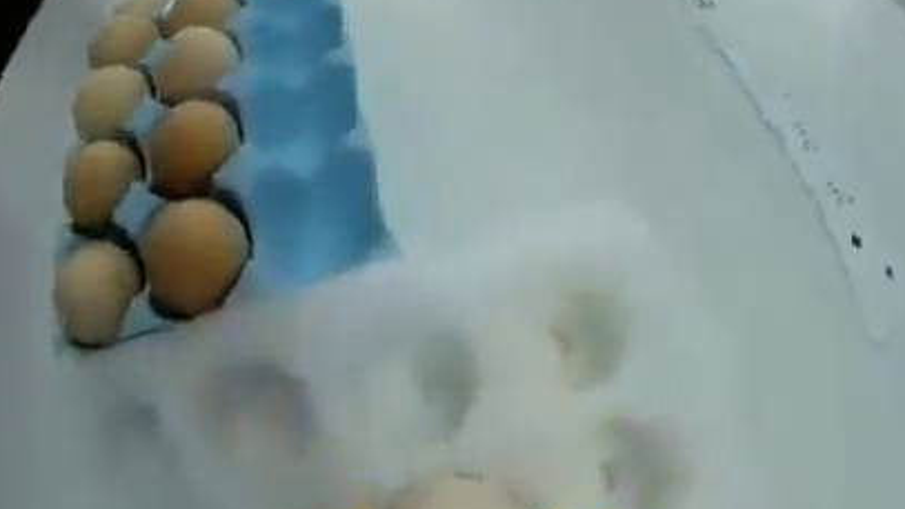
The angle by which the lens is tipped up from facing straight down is 26°.
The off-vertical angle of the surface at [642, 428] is 68°.
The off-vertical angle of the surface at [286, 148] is 63°.
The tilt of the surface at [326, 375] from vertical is 88°.
